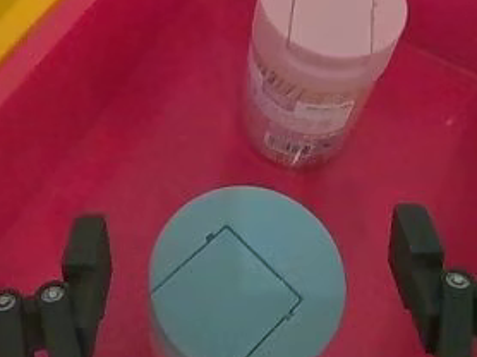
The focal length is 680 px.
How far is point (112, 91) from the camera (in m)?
0.283
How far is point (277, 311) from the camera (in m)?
0.163
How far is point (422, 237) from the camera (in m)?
0.157
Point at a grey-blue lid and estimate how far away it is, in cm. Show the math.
Location: (247, 277)
Endpoints: (149, 282), (343, 273)
Span in pixels = √((343 - 149)² + (282 - 273)²) = 194 px
Actual span ≈ 4.9 cm
Depth = focal length · actual span / span in pixels = 680 · 4.9 / 194 = 17.2 cm
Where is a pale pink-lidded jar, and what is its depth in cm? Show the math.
Location: (332, 4)
Endpoints: (254, 24), (372, 83)
Span in pixels = √((372 - 254)² + (83 - 24)²) = 132 px
Actual span ≈ 4.5 cm
Depth = focal length · actual span / span in pixels = 680 · 4.5 / 132 = 23.2 cm
